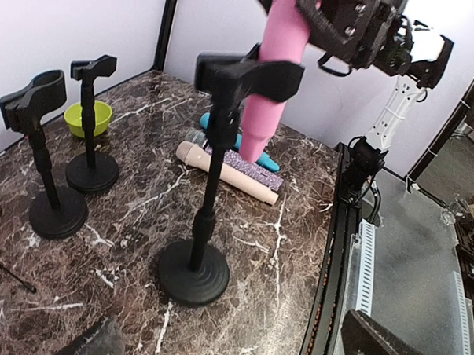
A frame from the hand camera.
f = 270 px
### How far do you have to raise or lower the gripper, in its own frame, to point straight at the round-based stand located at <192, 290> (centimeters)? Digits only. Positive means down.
18.8

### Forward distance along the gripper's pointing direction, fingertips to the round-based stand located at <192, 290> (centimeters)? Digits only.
20.9

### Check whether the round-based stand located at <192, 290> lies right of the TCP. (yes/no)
no

